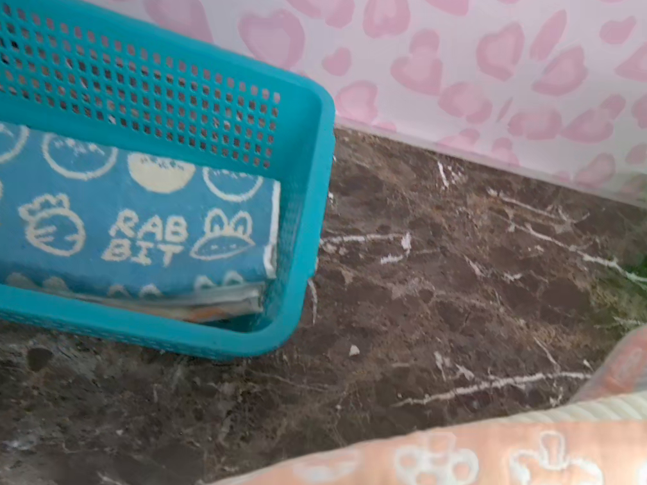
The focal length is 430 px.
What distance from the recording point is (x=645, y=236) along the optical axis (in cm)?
57.3

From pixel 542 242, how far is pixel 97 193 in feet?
1.577

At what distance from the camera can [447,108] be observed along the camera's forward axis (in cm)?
57.1

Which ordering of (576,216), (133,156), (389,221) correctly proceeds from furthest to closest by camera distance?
(576,216) > (389,221) > (133,156)

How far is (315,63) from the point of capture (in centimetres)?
54.5

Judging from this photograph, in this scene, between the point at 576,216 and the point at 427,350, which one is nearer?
the point at 427,350

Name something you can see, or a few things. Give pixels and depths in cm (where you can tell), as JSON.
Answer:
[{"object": "striped towel", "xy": [646, 473]}, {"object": "folded blue towel", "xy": [80, 207], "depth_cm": 36.1}]

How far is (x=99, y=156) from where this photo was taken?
37.8 centimetres

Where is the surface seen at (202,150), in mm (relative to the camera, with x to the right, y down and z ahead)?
(-117, -84, 463)

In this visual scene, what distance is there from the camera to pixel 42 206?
1.164ft

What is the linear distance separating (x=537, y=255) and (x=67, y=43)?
1.704 feet

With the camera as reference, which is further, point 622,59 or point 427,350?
point 622,59

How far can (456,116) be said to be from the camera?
1.896ft

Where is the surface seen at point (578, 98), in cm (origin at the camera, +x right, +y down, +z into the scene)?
(33.5, -17.6, 54.1)

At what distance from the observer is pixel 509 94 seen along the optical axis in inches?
21.56

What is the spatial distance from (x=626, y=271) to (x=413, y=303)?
1.064 feet

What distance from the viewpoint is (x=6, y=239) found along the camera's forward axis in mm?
329

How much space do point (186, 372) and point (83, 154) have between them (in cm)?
18.1
